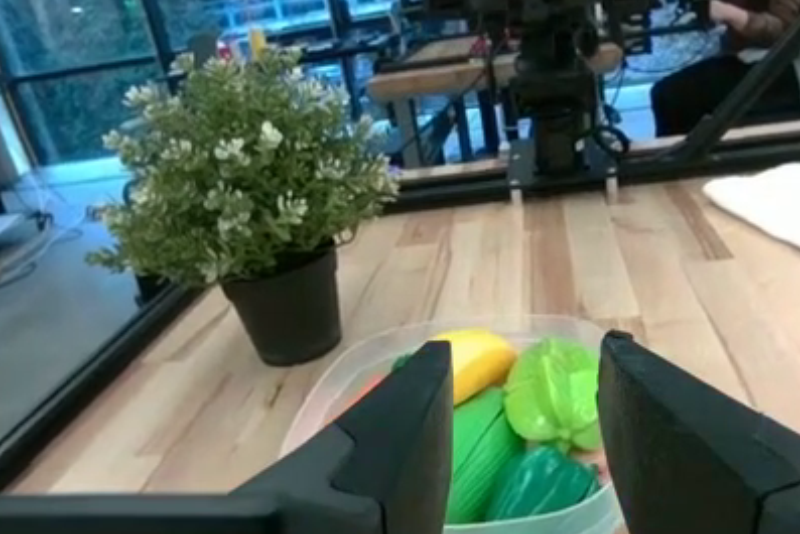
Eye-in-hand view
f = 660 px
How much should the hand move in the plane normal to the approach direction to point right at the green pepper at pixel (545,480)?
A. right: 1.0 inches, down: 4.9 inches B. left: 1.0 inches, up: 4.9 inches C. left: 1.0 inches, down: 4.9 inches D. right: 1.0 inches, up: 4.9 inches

A

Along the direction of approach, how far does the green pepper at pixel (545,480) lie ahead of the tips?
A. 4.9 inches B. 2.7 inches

A

